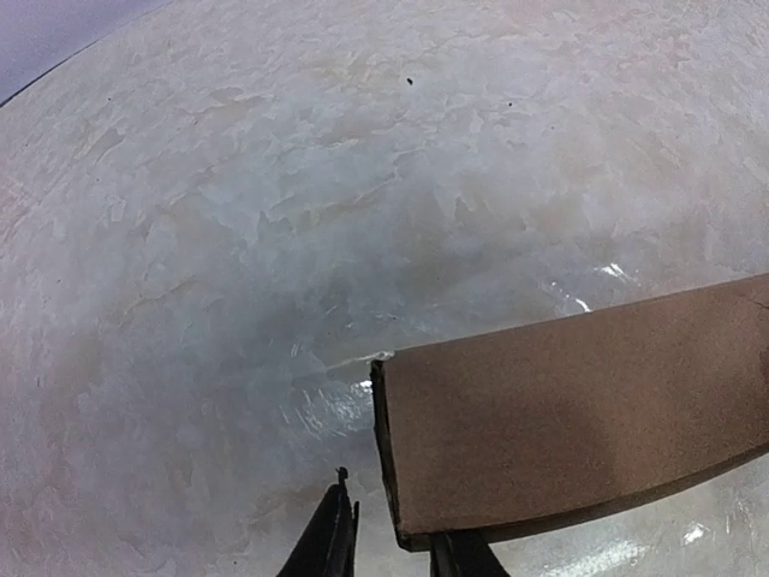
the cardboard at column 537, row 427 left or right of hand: Right
